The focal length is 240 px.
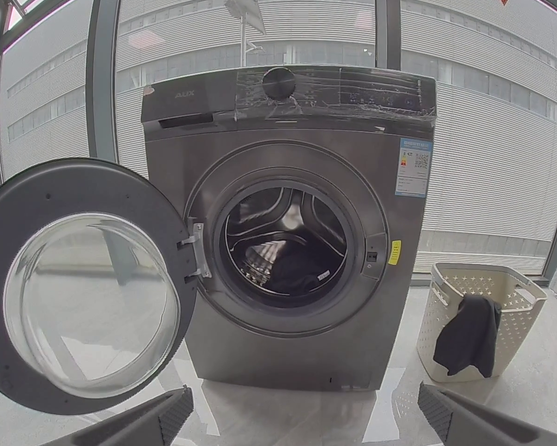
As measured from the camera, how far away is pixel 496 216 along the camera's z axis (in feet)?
3.689

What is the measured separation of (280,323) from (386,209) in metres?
0.362

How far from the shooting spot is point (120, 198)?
0.369 m

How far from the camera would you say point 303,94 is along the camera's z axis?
1.364ft

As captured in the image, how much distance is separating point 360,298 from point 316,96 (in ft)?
1.398

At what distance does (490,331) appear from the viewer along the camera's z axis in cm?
43.9

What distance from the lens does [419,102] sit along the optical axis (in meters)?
0.385

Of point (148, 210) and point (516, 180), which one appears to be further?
point (516, 180)

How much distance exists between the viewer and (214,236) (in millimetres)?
523

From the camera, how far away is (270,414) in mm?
550

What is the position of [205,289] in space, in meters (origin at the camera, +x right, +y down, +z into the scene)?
(-0.182, 0.157, 0.570)

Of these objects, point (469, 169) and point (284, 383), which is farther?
point (469, 169)

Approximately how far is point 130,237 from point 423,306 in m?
1.224

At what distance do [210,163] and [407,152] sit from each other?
0.379 m

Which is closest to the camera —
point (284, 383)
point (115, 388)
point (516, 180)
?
point (115, 388)

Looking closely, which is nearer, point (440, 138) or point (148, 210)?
point (148, 210)

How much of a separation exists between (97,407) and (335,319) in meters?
0.516

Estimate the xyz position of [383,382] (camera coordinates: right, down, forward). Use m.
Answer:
(0.340, 0.508, 0.626)

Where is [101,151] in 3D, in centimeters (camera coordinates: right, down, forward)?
(-97.2, -42.6, 118.6)

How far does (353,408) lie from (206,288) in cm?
54.3

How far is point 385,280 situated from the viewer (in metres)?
0.488

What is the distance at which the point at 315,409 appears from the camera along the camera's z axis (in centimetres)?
55.7

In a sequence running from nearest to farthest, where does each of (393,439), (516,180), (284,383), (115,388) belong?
(115,388), (393,439), (284,383), (516,180)
